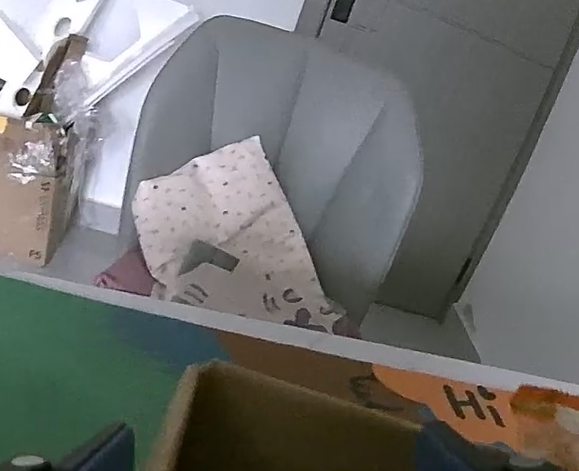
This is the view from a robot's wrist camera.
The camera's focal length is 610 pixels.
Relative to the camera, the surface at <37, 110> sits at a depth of 1549 mm.
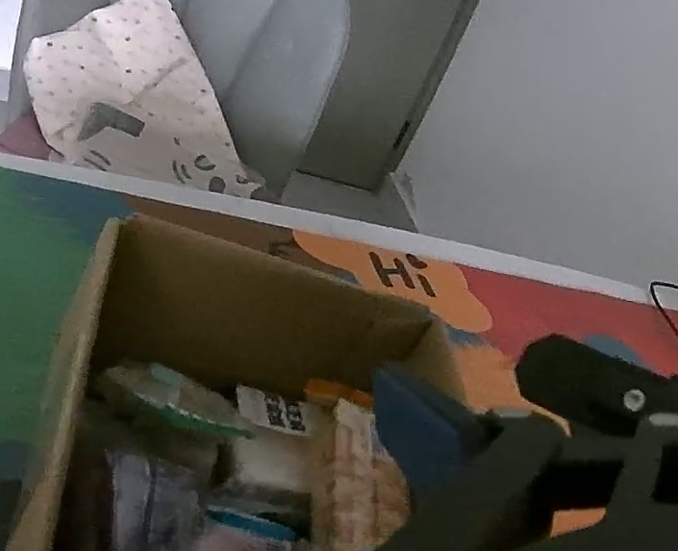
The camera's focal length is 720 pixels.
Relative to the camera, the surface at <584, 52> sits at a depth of 1559 mm.
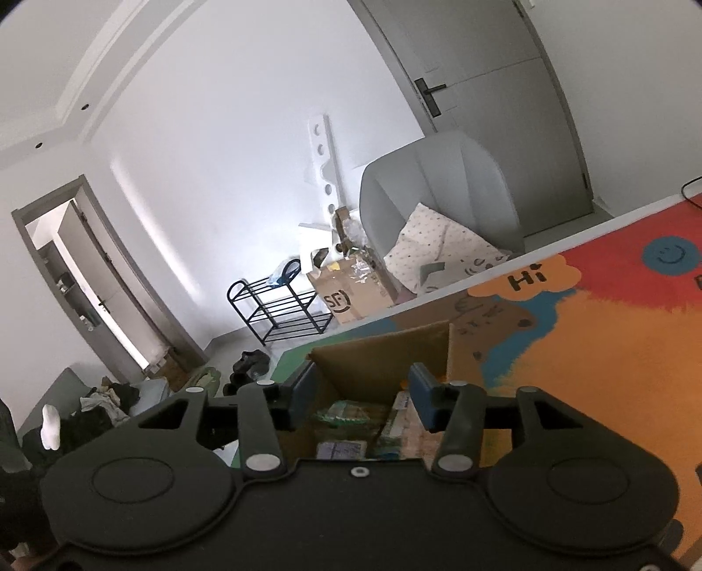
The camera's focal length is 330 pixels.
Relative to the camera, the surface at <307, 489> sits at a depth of 50 mm.
